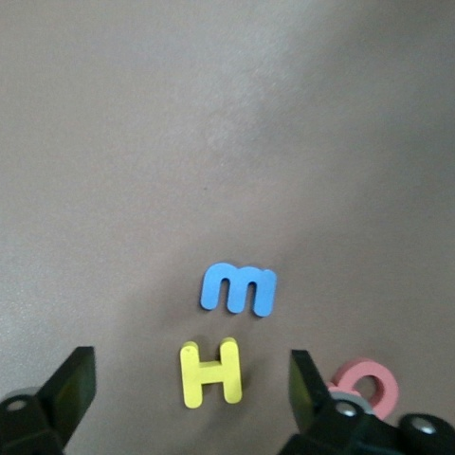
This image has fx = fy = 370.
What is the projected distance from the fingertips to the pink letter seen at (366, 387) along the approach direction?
3.2 cm

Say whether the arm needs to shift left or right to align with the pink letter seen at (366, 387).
right

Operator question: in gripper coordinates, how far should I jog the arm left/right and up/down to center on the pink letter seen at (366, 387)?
right: 9.2 cm and down: 2.5 cm

